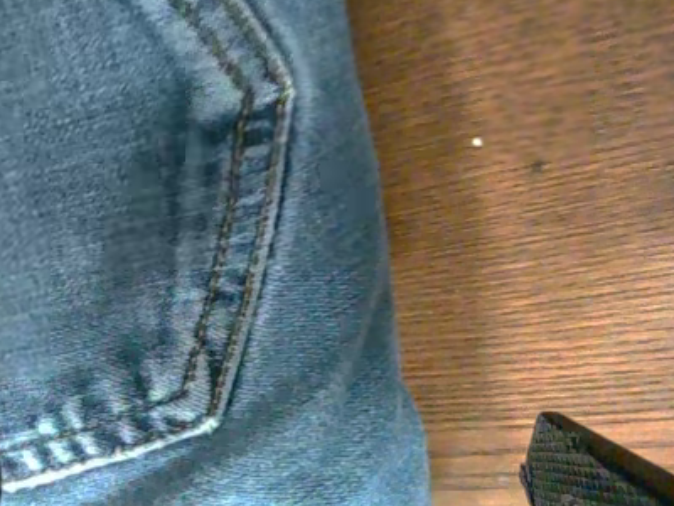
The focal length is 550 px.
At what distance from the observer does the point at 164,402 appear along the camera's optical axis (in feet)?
0.341

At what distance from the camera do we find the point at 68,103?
93 mm

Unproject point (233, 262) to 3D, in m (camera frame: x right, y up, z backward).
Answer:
(-0.019, -0.002, -0.099)

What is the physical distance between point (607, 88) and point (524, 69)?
1.6 cm

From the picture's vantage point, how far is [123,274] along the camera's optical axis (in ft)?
0.331

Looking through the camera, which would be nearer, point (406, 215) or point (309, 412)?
point (309, 412)

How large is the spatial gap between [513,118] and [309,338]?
2.53 inches

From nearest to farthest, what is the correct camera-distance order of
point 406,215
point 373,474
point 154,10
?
point 154,10, point 373,474, point 406,215

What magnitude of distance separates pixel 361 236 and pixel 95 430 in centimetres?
6.7

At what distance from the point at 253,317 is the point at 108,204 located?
0.112 ft

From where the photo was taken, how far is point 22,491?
113 millimetres

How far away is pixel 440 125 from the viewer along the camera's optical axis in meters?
0.126

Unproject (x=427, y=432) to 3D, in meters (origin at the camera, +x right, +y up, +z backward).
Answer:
(0.024, -0.048, -0.151)

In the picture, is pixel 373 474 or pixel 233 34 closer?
pixel 233 34

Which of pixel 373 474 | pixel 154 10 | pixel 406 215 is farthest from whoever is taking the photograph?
pixel 406 215

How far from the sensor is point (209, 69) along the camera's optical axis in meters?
0.091

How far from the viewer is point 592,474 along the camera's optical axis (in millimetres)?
82

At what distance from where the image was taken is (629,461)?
0.079 meters

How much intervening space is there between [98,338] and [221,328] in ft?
0.084

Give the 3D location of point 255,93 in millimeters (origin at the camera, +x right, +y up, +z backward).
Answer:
(-14, 27, -93)

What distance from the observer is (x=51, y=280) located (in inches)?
4.02

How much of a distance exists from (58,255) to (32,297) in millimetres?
11

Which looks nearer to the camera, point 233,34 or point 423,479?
point 233,34
